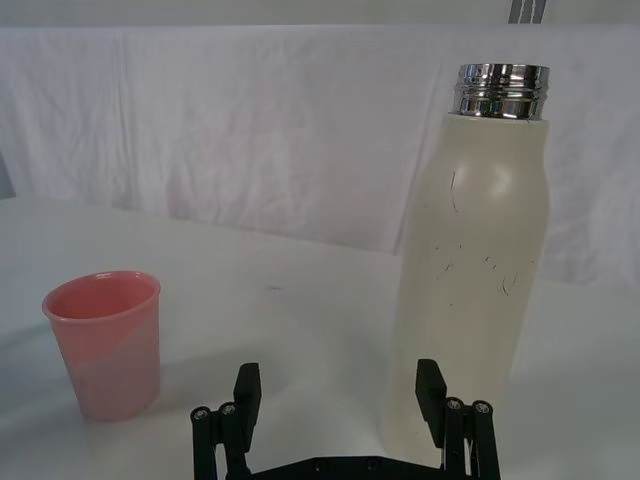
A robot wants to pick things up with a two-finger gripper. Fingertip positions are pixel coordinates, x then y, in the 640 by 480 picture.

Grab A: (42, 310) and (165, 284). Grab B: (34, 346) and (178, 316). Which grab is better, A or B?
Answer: B

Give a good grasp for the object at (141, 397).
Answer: [[31, 350], [180, 315]]

